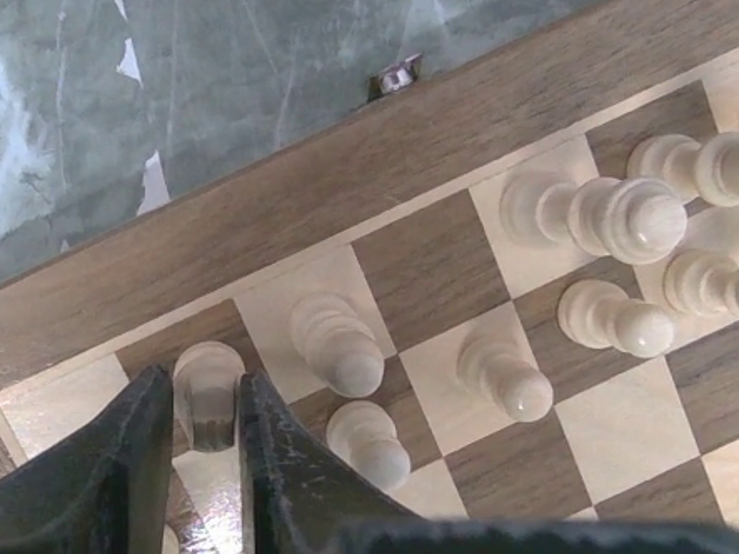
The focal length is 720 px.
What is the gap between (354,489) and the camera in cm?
8.6

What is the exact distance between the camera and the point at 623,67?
0.601 feet

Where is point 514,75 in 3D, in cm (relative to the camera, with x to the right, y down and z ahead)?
(3.3, -4.7, 17.7)

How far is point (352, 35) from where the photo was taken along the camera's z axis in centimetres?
19.1

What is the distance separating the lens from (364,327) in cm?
17.4

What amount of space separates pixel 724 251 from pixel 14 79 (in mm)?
183

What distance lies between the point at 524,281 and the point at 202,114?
91mm

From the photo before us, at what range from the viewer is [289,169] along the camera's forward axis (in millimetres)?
167

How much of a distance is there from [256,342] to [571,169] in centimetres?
8.6

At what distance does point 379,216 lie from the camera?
0.570 ft

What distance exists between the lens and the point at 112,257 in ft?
0.524

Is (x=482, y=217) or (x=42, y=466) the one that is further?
(x=482, y=217)

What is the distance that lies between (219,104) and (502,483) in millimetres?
121

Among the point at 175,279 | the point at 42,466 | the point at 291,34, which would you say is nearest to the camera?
the point at 42,466

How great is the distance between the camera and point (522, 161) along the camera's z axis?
180mm

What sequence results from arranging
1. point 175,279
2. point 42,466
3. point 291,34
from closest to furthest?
1. point 42,466
2. point 175,279
3. point 291,34

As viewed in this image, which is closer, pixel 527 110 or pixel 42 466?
pixel 42 466

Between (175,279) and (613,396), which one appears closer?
(175,279)

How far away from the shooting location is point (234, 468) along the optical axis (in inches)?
6.83

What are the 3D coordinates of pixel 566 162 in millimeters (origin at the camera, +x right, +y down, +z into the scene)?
(46, -27, 183)

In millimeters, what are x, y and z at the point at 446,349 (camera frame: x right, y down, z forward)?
(18, 18, 182)

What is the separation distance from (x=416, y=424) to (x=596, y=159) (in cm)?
7.7

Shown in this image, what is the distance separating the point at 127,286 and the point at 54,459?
0.078 m
